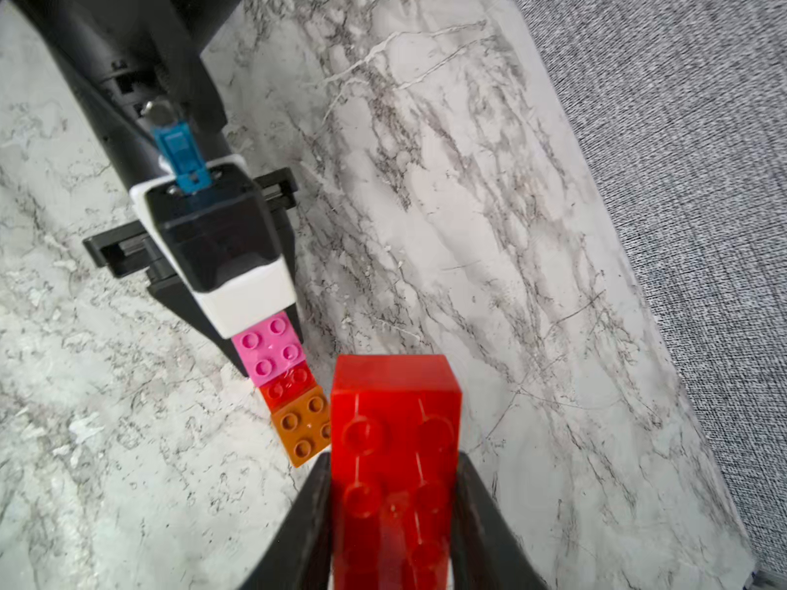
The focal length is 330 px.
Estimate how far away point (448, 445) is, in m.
0.080
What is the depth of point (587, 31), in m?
0.454
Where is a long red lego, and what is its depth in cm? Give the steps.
Position in the image: (397, 396)
Endpoints: (331, 472), (455, 472)
Size in the image = 455 − 331 = 124 px
Real size ≈ 3.0 cm
Depth = focal length × real size / size in the image = 330 × 3.0 / 124 = 8.0 cm
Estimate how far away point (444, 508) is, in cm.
8.1
